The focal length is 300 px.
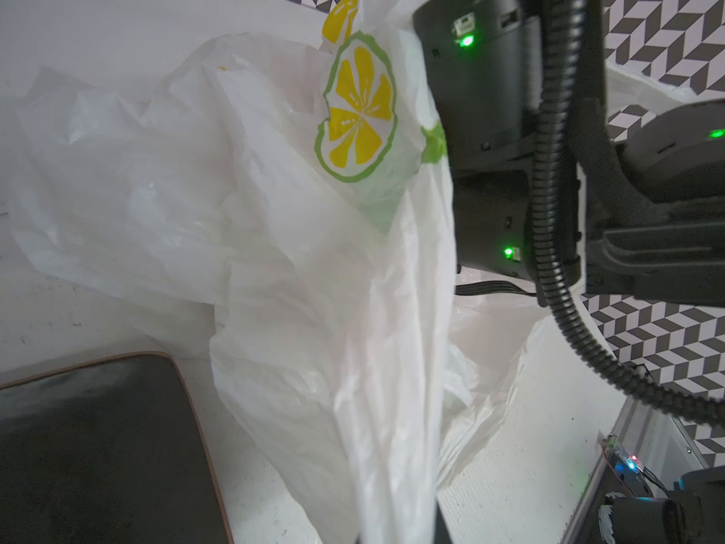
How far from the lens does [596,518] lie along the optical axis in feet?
0.923

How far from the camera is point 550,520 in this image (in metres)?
0.271

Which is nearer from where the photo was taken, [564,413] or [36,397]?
[36,397]

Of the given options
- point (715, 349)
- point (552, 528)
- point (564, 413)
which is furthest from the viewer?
point (715, 349)

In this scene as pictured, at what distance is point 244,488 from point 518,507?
0.248 metres

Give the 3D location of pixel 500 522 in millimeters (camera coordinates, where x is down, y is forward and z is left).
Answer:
(210, 249, -123)

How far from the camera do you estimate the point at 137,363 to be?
0.176 meters

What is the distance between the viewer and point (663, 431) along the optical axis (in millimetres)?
424

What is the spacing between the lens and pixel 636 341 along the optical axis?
1.612 feet

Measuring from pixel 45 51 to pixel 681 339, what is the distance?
31.92 inches

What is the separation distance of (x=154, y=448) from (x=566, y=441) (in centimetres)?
40.0

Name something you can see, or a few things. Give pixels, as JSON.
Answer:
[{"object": "plastic bag", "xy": [257, 212]}]

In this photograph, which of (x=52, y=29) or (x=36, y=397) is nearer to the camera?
(x=36, y=397)

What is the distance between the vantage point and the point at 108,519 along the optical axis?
14.9 centimetres

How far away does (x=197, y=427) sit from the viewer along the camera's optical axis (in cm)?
17.4

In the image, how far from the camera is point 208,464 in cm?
16.9

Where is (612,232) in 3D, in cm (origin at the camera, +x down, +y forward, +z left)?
(-1.1, 8.3, -7.3)

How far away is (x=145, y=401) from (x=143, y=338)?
4.1 centimetres
